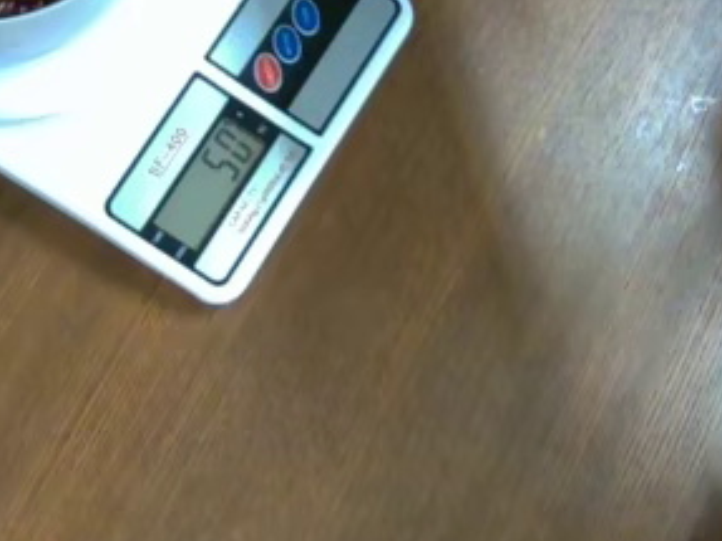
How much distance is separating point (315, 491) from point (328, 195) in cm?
12.1

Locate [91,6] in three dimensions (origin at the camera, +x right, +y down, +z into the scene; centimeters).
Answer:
(-9.1, -9.0, 27.2)

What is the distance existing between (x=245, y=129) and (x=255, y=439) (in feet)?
0.401

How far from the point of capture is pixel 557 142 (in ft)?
1.208

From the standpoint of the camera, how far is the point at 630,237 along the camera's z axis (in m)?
0.365

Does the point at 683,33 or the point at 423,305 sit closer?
the point at 423,305

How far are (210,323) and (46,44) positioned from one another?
4.79 inches

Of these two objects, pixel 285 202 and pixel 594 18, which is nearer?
pixel 285 202

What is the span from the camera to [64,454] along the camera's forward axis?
0.302 metres

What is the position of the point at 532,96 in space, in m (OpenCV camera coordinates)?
(0.071, -0.073, 0.371)

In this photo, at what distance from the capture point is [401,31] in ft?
1.148

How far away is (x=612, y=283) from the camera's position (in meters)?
0.359

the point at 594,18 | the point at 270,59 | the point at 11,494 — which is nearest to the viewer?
the point at 11,494

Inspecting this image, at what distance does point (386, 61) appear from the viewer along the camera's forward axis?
34.6cm

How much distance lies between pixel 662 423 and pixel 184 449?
193mm

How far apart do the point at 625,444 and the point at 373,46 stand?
19.0cm

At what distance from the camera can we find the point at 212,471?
1.021 feet

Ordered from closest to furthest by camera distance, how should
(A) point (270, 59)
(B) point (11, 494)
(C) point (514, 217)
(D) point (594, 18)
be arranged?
(B) point (11, 494) → (A) point (270, 59) → (C) point (514, 217) → (D) point (594, 18)

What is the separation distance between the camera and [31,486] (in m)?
0.297

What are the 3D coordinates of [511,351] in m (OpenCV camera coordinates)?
(0.059, 0.033, 0.344)

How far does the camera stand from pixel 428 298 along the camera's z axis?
343 millimetres

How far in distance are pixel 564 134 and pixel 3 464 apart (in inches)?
10.59
